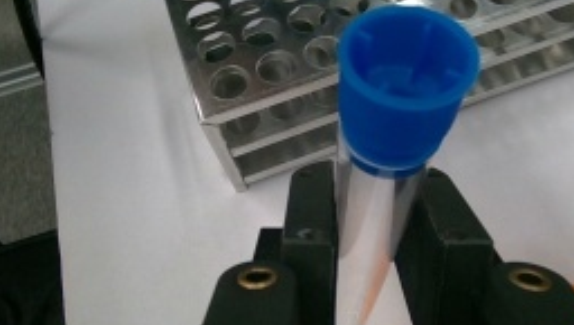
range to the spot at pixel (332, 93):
25 cm
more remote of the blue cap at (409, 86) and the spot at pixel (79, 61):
The spot at pixel (79, 61)
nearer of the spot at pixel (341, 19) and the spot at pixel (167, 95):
The spot at pixel (341, 19)
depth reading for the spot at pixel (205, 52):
24 cm
